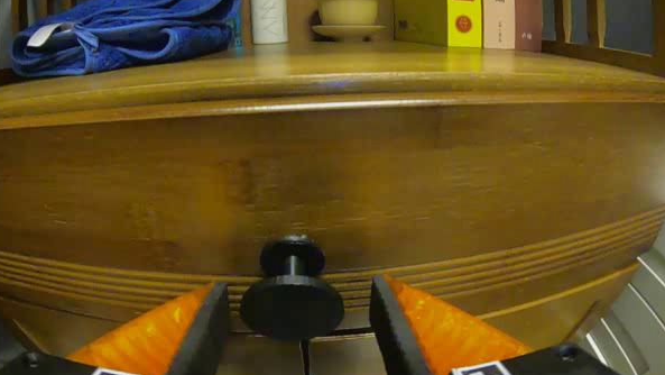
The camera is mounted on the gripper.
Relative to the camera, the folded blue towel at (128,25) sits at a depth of 7.4 in.
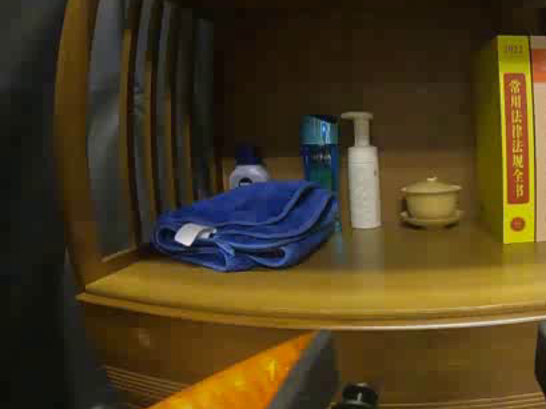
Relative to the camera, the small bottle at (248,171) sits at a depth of 26.6 in.
